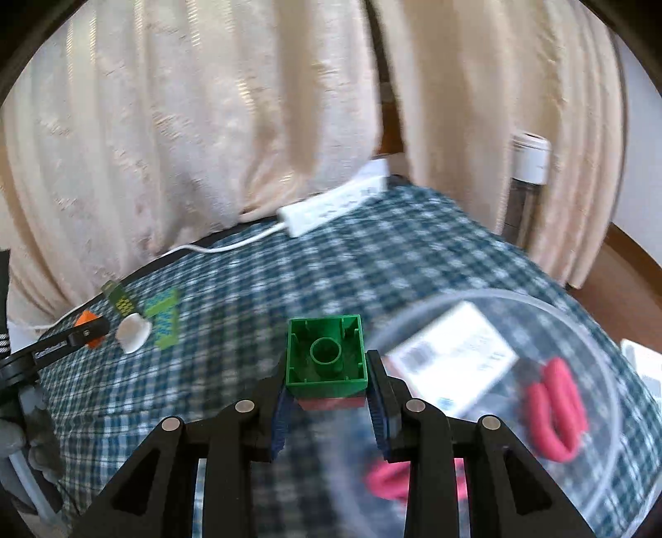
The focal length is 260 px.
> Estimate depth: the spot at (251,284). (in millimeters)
318 mm
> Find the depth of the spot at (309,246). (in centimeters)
35.3 cm
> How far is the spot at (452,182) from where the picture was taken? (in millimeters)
452 mm
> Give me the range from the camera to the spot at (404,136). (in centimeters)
40.1 cm
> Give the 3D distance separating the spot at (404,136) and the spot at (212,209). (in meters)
0.367 m
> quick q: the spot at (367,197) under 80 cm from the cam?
yes
